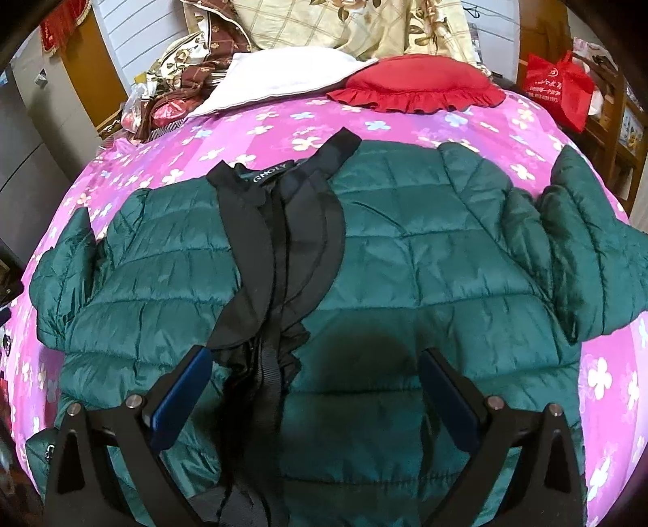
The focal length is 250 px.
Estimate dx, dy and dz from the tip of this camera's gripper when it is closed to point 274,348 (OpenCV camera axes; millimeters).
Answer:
(-22, 2, 0)

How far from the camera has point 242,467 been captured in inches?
3.68

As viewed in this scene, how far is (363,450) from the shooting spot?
0.096 metres

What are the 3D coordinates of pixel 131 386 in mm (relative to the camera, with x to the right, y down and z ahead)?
(-128, 78, 128)

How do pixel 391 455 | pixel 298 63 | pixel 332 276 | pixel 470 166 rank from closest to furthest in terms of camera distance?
pixel 391 455 < pixel 332 276 < pixel 470 166 < pixel 298 63

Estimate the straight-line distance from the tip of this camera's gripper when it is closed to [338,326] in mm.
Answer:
18

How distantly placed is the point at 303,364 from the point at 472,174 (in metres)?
0.204

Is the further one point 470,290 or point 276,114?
point 276,114

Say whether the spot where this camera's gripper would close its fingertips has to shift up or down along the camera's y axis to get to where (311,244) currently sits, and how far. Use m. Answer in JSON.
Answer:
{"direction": "up", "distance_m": 0.058}

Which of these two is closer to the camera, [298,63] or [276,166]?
[276,166]

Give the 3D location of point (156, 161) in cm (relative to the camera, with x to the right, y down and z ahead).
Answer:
(-32.9, -24.2, 40.3)

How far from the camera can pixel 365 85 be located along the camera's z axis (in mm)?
348

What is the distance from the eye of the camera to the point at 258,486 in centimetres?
8.8

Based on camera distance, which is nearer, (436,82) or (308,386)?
(308,386)

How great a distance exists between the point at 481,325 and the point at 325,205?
14.0 cm

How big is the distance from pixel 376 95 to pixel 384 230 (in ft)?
1.101

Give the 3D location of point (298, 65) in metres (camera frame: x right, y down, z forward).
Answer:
(-0.033, -0.472, 0.403)

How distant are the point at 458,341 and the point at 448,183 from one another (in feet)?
0.440

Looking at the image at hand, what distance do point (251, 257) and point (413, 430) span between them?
147mm

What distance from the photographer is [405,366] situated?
117 mm

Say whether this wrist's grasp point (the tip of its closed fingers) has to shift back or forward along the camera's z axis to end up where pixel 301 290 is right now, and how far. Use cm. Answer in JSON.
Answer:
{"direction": "forward", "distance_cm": 2.3}

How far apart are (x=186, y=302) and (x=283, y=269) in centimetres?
7.6

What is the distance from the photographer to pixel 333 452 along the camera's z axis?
3.84 inches

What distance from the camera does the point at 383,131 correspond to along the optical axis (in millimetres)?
299

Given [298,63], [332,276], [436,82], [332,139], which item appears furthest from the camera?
[298,63]

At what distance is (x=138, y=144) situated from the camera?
2.006 ft

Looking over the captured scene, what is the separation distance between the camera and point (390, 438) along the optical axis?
0.319ft
